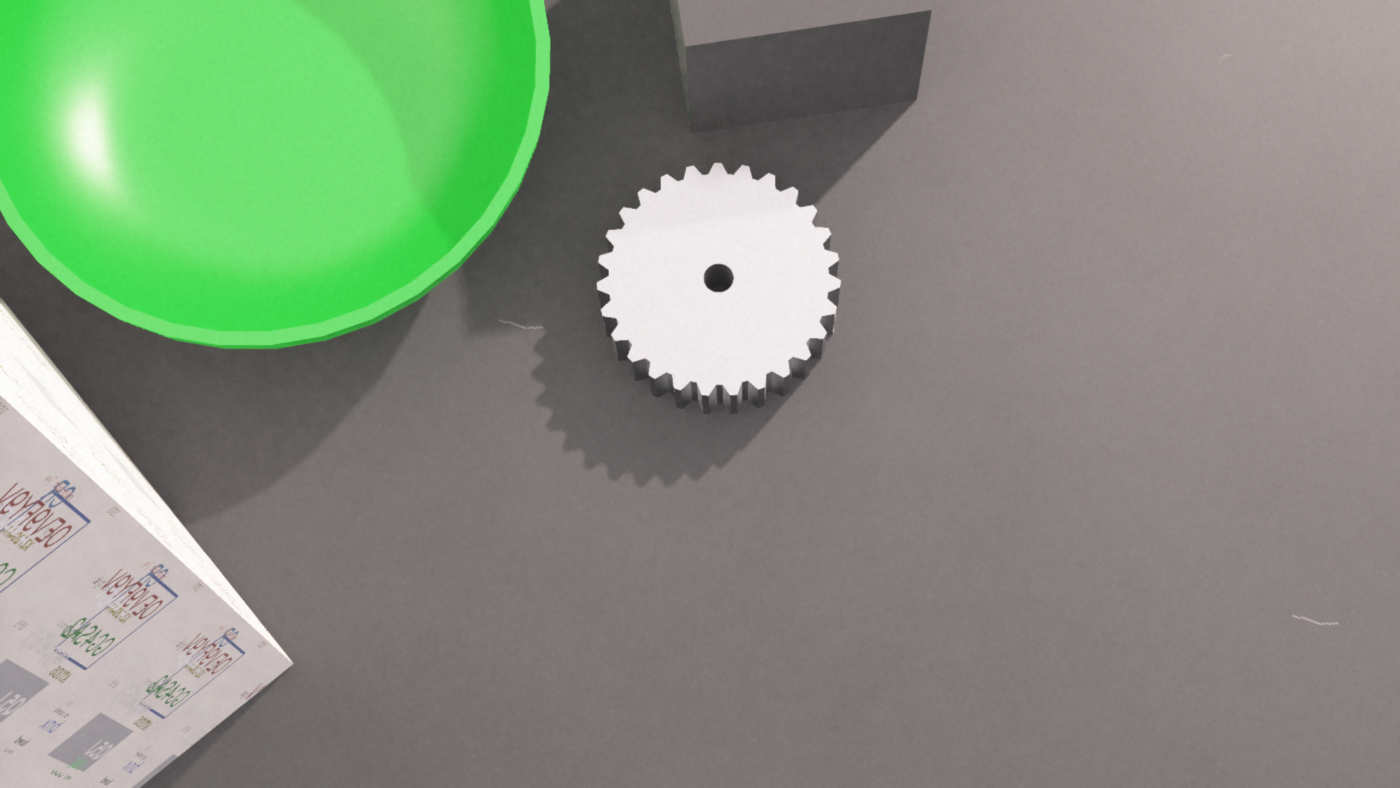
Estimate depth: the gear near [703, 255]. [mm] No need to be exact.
582 mm.
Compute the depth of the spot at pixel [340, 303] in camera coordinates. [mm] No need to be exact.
583 mm.
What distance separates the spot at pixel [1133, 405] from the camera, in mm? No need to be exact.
589 mm.
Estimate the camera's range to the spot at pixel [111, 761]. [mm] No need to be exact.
538 mm.
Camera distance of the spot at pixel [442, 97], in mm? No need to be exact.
605 mm.
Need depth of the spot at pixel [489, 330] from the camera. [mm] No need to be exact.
596 mm.
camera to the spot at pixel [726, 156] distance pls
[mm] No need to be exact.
606 mm.
